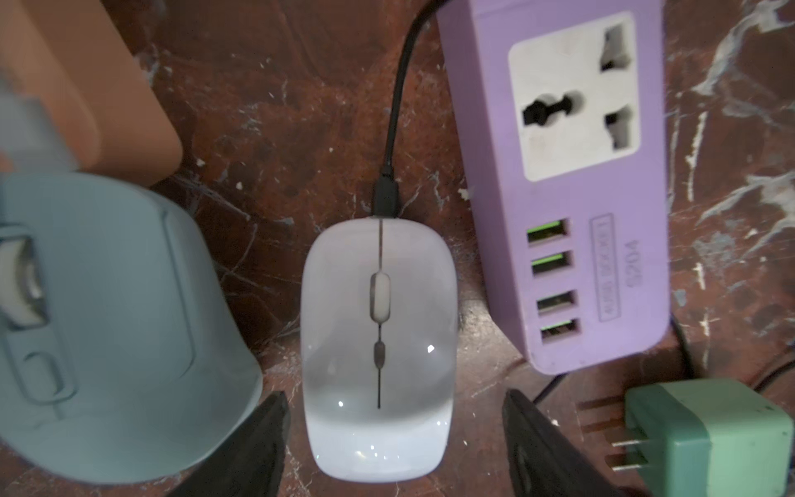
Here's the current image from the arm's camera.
How far off is the orange strip at pixel (x=85, y=85) from whoever took this picture?
Answer:
75 millimeters
Must the end effector translate rightward to align with the purple power strip at pixel (x=559, y=194)? Return a boolean.
Answer:
True
With 30 millimeters more along my pointing direction, would I still be short of the purple power strip at pixel (x=559, y=194)? Return a boolean.
Answer:
False
to point at the wireless mouse at pixel (x=379, y=344) how must the gripper move in left right and up down
Answer:
6 millimeters to the left, then 17 millimeters up
Distance and direction, both horizontal and vertical, from the gripper's aim to the light blue mouse at pixel (x=107, y=322)?
Answer:
69 millimeters to the left, then 43 millimeters up
Work out whether, in its camera frame, the gripper shifts up or down to point straight at the orange strip at pixel (x=85, y=85).
Answer:
Up
If I want the jaws centered on the purple power strip at pixel (x=559, y=194) vertically in the wrist view, how far up or down do I go?
Answer:
64 millimeters up
If I wanted my jaws lined up with the orange strip at pixel (x=85, y=85), how far would I slide sideways?
Answer:
83 millimeters to the left
